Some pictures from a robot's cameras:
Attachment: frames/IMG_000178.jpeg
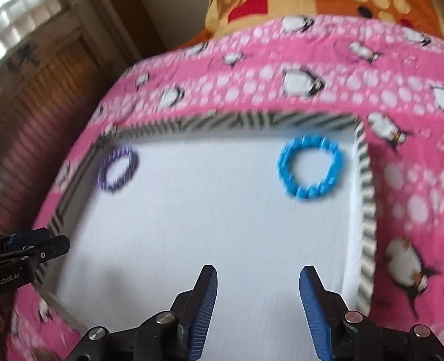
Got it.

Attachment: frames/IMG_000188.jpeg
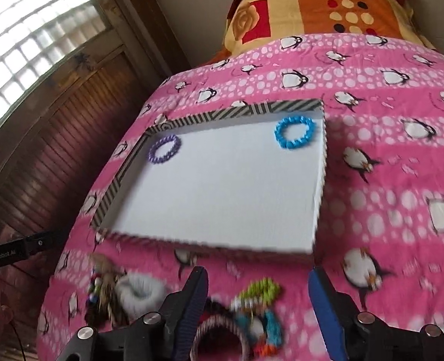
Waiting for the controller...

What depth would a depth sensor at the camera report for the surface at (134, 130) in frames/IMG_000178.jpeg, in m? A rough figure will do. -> 0.29 m, roughly.
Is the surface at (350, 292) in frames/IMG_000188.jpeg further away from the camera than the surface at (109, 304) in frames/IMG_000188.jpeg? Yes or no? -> No
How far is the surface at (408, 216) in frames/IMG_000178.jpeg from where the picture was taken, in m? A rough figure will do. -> 0.14 m.
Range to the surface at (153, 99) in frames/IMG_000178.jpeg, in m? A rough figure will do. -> Close to 0.36 m.
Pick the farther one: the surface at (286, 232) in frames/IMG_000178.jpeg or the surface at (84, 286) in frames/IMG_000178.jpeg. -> The surface at (84, 286) in frames/IMG_000178.jpeg sits farther back.
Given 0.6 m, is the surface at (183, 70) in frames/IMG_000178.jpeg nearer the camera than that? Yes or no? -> Yes
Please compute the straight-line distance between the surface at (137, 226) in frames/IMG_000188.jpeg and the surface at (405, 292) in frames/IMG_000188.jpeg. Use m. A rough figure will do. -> Estimated: 0.34 m.
